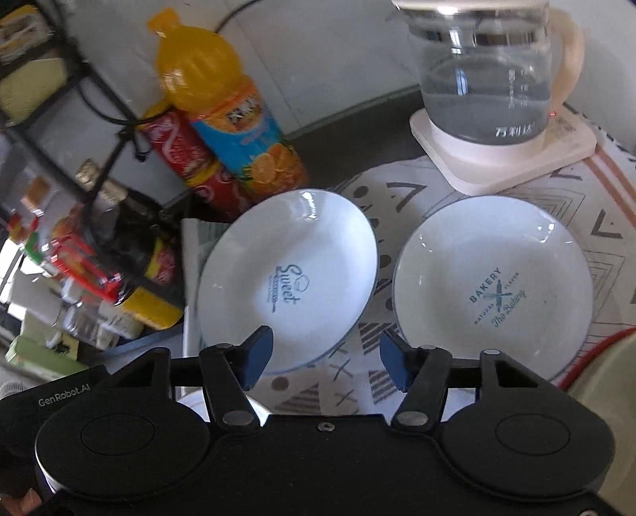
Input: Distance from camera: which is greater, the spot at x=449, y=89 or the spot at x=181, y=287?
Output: the spot at x=181, y=287
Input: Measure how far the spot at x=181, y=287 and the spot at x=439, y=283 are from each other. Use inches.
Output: ~10.2 inches
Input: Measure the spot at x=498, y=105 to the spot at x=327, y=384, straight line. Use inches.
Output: ~11.2 inches
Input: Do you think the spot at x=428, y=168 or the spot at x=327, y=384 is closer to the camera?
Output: the spot at x=327, y=384
